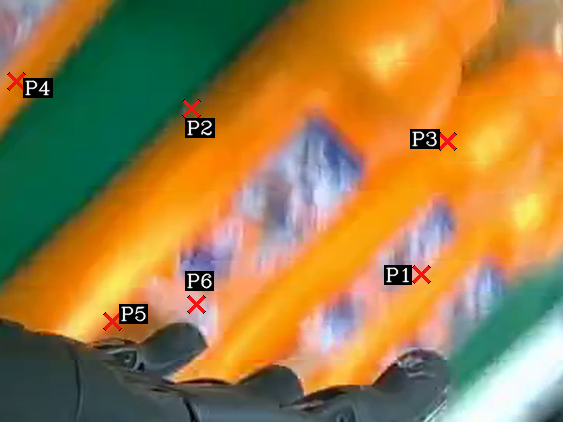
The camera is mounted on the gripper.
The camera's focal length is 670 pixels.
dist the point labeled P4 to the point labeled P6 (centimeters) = 13
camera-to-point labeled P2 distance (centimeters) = 30
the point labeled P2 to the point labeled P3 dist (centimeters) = 12
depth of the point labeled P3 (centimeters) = 32
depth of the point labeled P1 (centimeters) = 36
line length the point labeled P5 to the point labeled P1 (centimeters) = 17
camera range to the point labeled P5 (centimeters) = 27
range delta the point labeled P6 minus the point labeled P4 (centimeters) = 10
